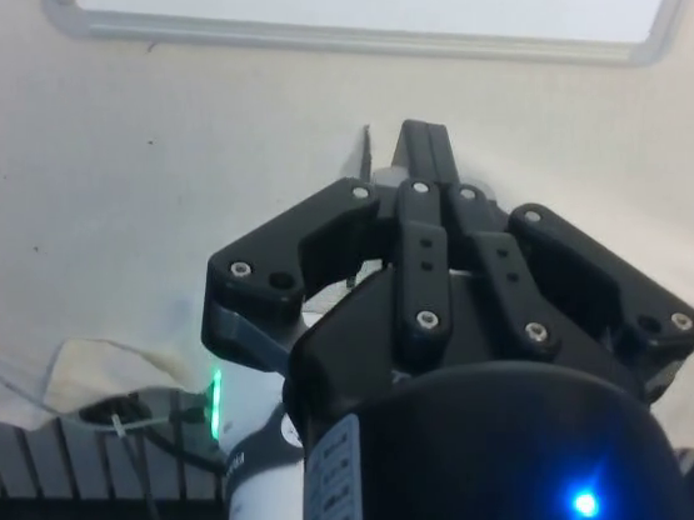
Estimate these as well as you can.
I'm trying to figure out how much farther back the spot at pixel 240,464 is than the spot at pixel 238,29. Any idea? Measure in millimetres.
By about 92 millimetres.
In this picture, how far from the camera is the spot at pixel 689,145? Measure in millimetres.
Close to 568 millimetres.
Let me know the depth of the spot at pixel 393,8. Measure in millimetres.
479 millimetres from the camera.
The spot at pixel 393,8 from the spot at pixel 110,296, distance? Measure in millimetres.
343 millimetres
